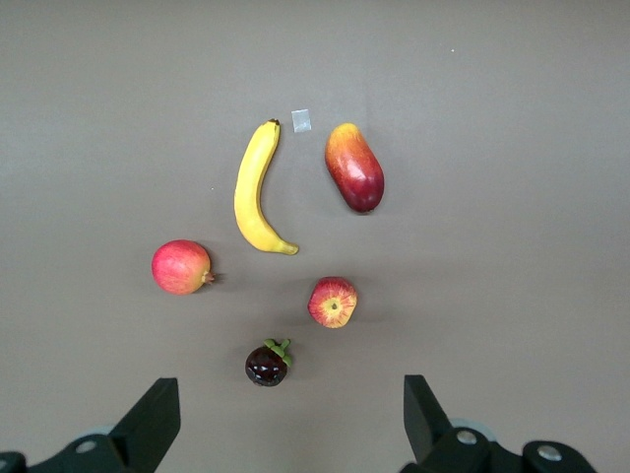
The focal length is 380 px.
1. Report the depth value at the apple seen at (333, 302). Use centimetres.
51.4 cm.
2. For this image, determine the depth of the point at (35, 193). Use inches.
22.4 in.
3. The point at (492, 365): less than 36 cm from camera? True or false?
False.
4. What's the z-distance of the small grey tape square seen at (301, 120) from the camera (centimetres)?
54.0 cm.
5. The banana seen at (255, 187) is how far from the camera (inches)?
20.7 in.
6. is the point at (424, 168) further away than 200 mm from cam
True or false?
True.
